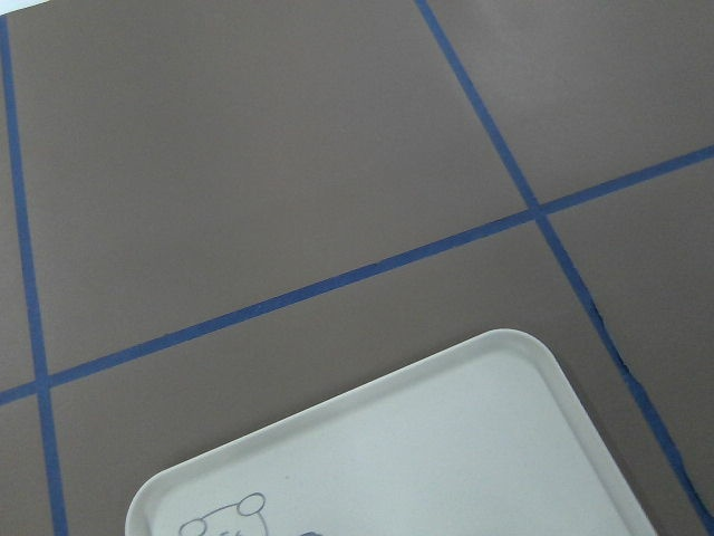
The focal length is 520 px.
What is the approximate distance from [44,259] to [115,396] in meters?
0.13

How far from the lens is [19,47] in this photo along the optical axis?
501mm

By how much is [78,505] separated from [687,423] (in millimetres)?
399

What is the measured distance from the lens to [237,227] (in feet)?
1.33

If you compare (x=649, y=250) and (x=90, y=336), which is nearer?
(x=649, y=250)

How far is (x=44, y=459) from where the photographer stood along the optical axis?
36.1 cm

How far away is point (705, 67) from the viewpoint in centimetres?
40.9

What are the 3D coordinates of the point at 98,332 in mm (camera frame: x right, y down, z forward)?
(-194, 46, 389)

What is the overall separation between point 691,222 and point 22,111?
0.56 metres

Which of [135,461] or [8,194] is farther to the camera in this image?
[8,194]

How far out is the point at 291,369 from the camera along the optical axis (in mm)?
363

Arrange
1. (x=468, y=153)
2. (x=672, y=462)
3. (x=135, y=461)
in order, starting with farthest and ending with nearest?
1. (x=468, y=153)
2. (x=135, y=461)
3. (x=672, y=462)

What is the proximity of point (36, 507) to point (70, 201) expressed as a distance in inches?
9.23

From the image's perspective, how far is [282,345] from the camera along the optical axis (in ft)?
1.21

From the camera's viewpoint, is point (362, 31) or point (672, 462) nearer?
point (672, 462)

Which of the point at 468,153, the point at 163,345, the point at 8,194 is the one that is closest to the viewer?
the point at 163,345

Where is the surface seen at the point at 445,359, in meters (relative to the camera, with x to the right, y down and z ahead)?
(0.060, 0.060, 0.353)

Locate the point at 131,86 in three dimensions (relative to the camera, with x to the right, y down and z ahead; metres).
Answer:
(-0.204, -0.167, 0.468)

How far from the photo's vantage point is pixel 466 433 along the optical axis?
33.5 centimetres

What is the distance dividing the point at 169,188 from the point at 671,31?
1.417 ft

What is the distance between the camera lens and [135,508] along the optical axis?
1.110 feet

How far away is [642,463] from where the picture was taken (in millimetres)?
317

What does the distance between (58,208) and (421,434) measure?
344 millimetres
